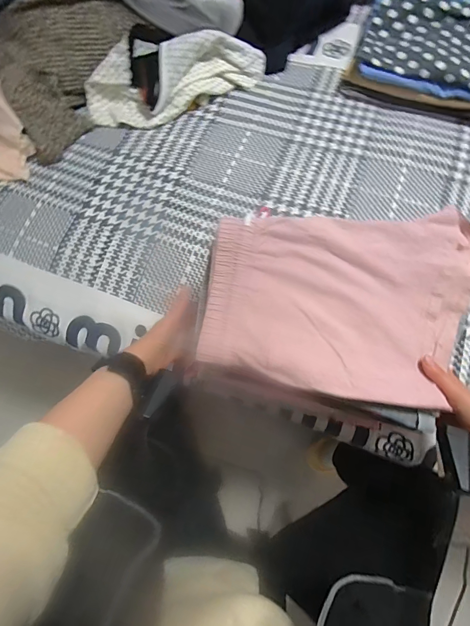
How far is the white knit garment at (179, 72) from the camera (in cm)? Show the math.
Edges: (84, 90), (264, 69)
True size ≈ 36.3 cm
Size in pixels = √((264 - 84)² + (90 - 69)²) = 181 px
Focal length ≈ 340 px
Distance = focal length × true size / size in pixels = 340 × 36.3 / 181 = 68.2 cm
